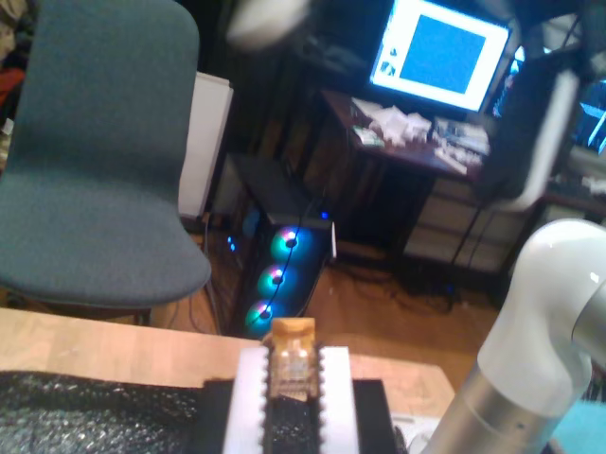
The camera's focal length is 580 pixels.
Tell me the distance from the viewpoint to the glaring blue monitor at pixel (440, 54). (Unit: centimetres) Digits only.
229.1
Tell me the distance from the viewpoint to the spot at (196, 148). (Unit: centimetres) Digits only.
227.0
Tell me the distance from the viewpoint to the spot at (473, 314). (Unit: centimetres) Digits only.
279.7
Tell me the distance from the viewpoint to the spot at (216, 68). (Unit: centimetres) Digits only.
252.7
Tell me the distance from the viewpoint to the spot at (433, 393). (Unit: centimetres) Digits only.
80.2
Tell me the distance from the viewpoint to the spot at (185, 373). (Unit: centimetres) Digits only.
67.0
